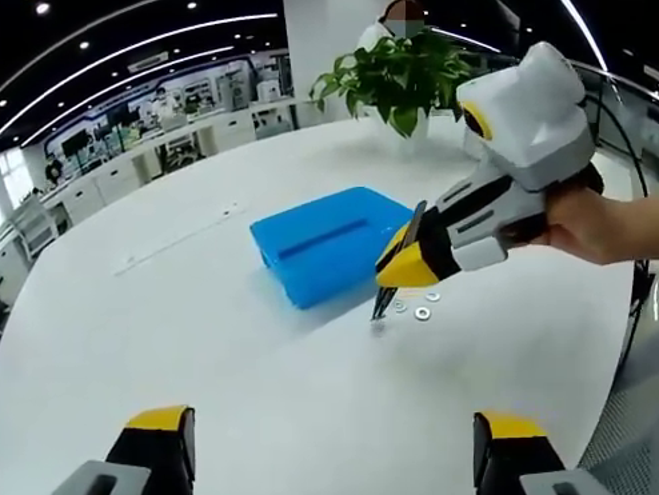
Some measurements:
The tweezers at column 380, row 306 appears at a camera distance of 24.2 cm.
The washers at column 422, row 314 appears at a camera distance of 25.9 cm.
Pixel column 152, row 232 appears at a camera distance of 48.9 cm.
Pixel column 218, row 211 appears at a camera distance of 51.1 cm.
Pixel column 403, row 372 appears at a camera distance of 20.9 cm.
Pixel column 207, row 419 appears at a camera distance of 18.8 cm.
